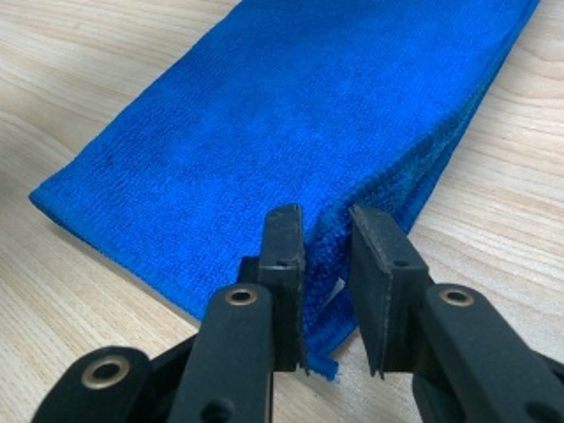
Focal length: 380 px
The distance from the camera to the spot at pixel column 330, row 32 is 7.6 inches.
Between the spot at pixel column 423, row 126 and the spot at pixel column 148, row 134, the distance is 4.7 inches.
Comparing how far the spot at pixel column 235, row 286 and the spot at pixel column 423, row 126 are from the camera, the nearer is the spot at pixel column 235, row 286.
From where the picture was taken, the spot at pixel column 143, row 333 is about 5.3 inches away.
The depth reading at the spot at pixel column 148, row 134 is 6.9 inches.
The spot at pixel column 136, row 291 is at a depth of 5.6 inches.
